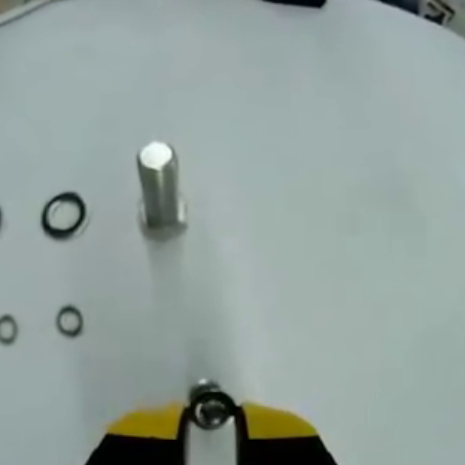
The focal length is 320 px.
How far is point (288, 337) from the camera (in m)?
0.183
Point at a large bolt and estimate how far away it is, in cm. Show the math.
Position in the image: (157, 185)
Opposite edges: (141, 187), (178, 183)
Size in pixels = √((178 − 141)² + (187 − 183)²) = 37 px
Real size ≈ 1.9 cm
Depth = focal length × real size / size in pixels = 320 × 1.9 / 37 = 16.4 cm
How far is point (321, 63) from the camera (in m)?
0.270
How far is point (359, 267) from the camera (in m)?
0.200
